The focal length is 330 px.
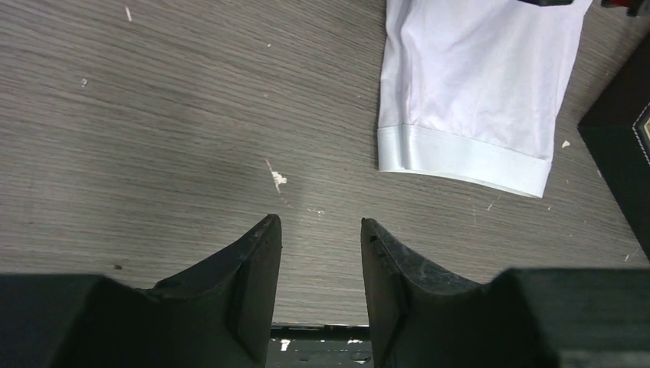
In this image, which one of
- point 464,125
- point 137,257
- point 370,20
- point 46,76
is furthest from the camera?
point 464,125

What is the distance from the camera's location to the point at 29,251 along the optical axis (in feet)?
0.572

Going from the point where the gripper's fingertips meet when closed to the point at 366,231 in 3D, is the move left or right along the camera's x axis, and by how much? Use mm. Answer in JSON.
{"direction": "right", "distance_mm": 19}

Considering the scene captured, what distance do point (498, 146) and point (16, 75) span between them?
30.6 cm

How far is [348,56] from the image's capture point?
0.727ft

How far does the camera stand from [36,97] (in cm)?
16.5

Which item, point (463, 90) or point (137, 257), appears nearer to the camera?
point (137, 257)

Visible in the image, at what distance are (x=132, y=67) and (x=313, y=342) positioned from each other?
21.5 cm

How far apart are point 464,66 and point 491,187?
0.109 m

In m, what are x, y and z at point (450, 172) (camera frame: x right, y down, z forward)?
(0.093, -0.010, 0.246)

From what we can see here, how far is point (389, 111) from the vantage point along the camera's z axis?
9.06 inches

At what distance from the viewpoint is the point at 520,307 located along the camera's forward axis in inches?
1.33

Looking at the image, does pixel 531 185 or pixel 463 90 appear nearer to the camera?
pixel 463 90

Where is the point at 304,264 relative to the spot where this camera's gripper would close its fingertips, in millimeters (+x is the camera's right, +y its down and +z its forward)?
(-12, 38, 84)

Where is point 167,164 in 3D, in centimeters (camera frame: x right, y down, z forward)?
(-9.2, -1.3, 19.2)

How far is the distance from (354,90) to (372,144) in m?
0.040

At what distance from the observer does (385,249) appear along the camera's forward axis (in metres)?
0.104

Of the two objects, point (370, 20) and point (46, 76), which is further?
point (370, 20)

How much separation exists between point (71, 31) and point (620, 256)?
0.536 metres

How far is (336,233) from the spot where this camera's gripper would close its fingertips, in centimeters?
9.1

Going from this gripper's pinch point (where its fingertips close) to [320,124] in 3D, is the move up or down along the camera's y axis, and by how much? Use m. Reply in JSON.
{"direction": "up", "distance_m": 0.059}

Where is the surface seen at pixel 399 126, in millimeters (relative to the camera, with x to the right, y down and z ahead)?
(52, -41, 228)

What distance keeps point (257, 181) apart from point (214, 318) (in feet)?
0.512

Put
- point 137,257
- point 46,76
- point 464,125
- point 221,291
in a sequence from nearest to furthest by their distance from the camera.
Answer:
point 221,291
point 46,76
point 137,257
point 464,125

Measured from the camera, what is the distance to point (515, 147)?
0.266 m

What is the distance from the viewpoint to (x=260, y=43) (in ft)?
0.657

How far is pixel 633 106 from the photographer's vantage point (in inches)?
11.21
